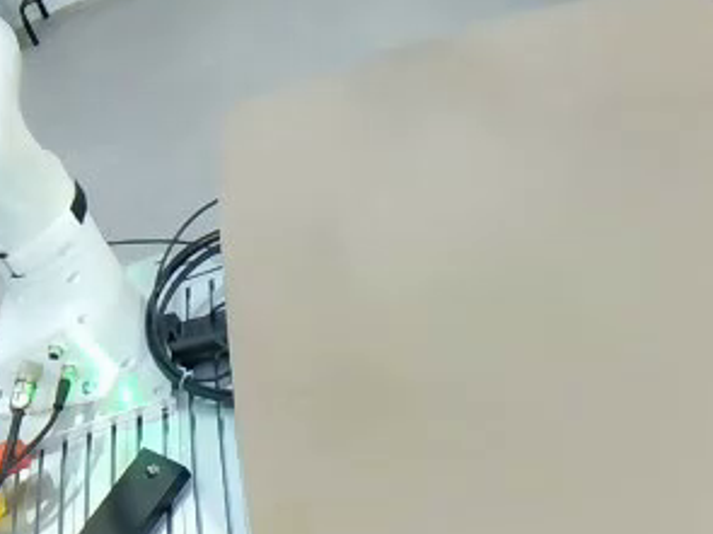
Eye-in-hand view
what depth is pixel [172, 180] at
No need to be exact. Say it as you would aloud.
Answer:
One hundred two inches.
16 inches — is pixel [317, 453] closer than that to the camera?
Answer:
No.
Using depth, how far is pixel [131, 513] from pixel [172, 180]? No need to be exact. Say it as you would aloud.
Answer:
Seventy-six inches.
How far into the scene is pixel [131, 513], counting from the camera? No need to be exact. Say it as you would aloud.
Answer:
Thirty inches.
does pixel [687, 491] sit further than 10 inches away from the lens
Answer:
Yes.
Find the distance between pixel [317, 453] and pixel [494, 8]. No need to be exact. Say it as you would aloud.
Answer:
One hundred one inches.
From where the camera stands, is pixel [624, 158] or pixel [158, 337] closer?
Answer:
Pixel [624, 158].
